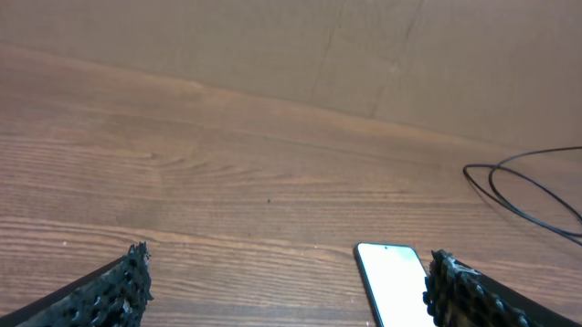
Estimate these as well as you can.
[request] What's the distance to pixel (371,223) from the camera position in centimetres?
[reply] 37.9 cm
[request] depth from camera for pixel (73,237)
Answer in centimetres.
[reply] 26.1 cm
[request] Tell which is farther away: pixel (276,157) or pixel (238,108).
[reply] pixel (238,108)
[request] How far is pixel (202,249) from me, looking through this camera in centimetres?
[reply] 28.4 cm
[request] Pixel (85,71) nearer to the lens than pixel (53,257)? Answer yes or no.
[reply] no
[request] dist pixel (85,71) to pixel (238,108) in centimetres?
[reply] 26.8 cm
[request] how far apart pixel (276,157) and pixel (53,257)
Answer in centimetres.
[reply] 28.0 cm
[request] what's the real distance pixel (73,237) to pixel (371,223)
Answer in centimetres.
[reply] 31.8 cm
